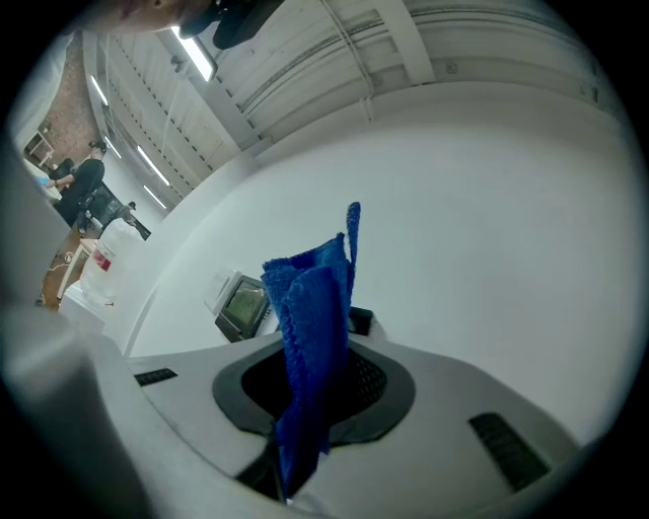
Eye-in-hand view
**Which object, the spot at column 226, row 193 or the spot at column 234, row 137, has more distance to the camera?**
The spot at column 234, row 137 is the farther one.

**Checking: how far is the spot at column 368, row 253 from the spot at column 315, row 275?**
Estimated: 0.11m.

**How much further from the camera does the spot at column 194, row 162 appear to be than the spot at column 397, row 121?**
The spot at column 194, row 162 sits 1.76m further back.

**Tell me the distance between the camera and the spot at column 368, row 253.**
0.17m from the camera.

**Guess how far the spot at column 315, row 275 is from the lens.**
0.07m, roughly.

**Tell me the distance from the viewpoint to the spot at column 218, row 181.**
1.20m from the camera.

**What's the as-the-crow-flies distance from the spot at column 234, row 137 to the spot at column 194, row 162?**
Around 1.79m.

**how far is it the spot at column 397, row 121 to the spot at column 226, row 193**
My estimate is 1.44m.

